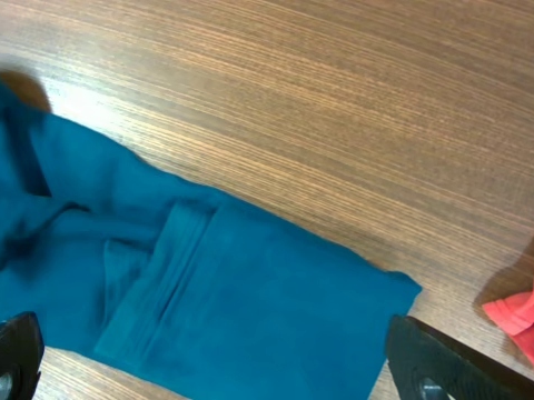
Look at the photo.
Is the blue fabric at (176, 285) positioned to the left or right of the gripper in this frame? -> left
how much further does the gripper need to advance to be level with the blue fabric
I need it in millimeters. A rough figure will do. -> 157
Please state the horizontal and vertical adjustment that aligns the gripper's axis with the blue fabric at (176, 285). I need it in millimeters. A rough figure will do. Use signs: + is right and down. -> [-36, 107]
